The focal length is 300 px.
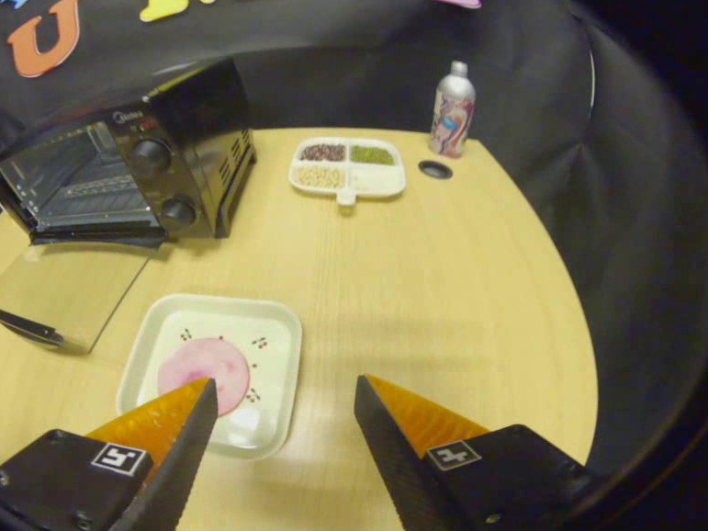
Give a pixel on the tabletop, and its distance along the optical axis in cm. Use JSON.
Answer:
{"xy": [434, 169], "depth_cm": 43.8}

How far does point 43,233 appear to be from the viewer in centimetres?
24.9

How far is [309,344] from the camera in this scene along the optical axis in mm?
242

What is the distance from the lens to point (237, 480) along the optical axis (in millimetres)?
155

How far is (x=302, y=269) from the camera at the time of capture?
0.29m

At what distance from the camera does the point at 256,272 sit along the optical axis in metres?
0.29

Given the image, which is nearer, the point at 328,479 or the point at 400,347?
the point at 328,479

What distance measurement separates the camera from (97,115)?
14.4cm

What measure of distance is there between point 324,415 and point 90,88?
0.82 meters

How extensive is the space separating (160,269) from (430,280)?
0.966ft

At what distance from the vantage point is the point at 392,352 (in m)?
0.24

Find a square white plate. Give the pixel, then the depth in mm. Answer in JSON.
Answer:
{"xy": [268, 326], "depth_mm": 247}

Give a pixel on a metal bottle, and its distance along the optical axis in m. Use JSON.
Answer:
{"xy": [452, 110], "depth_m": 0.388}

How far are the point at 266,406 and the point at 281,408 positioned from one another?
0.01 meters

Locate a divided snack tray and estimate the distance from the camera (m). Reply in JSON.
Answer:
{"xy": [346, 165], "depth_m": 0.400}

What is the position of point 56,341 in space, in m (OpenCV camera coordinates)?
(-0.256, 0.080, 0.153)

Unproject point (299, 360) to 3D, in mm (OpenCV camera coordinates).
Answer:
(-42, 90, 232)

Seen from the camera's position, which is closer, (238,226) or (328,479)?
(328,479)

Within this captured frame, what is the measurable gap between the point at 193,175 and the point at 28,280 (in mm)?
355

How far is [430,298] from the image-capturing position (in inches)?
11.17

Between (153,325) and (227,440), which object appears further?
(153,325)
